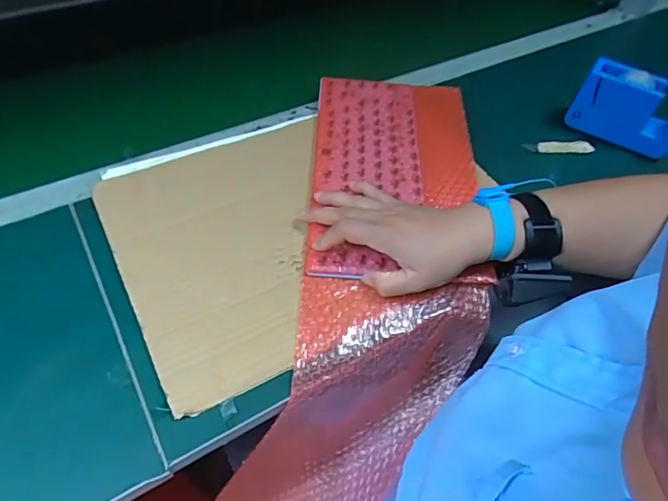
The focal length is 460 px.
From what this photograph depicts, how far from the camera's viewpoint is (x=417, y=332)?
42.1 cm

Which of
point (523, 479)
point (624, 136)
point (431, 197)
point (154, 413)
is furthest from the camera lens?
point (624, 136)

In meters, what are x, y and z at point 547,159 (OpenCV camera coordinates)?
(0.273, -0.116, 0.591)

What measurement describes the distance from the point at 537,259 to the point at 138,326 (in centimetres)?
37.2

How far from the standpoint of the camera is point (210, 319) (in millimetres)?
416

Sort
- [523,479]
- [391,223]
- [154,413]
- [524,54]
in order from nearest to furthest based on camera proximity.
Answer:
[523,479] → [154,413] → [391,223] → [524,54]

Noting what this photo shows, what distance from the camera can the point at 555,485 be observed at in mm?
219

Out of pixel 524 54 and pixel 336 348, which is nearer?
pixel 336 348

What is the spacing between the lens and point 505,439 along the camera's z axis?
10.07 inches

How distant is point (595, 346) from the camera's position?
0.28 metres

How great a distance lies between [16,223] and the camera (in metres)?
0.47

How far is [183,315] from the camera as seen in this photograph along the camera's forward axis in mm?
414

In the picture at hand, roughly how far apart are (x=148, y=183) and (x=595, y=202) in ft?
1.54

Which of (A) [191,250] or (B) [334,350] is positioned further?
(A) [191,250]

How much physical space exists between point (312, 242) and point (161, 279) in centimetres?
14.6

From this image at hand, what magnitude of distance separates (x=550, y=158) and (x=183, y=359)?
0.50 m

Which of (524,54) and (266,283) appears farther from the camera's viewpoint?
(524,54)

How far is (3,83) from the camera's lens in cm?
68.8

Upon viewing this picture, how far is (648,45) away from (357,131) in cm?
69.5

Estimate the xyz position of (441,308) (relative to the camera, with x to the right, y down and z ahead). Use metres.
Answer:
(0.102, 0.055, 0.436)

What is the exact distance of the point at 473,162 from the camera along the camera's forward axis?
0.55 m

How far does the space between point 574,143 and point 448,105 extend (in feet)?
0.56

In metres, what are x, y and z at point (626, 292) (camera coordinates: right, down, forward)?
(0.203, 0.030, 0.321)
